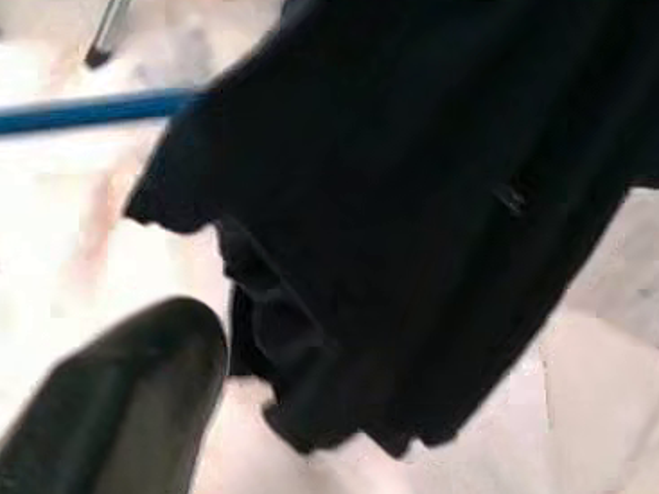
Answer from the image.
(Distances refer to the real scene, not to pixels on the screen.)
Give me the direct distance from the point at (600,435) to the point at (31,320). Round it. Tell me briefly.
77 cm or so.
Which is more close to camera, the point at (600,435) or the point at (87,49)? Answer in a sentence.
The point at (600,435) sits closer.
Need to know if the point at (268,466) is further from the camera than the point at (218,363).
Yes
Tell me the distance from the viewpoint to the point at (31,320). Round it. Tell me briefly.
About 95 cm from the camera.
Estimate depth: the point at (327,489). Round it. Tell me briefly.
About 88 cm from the camera.
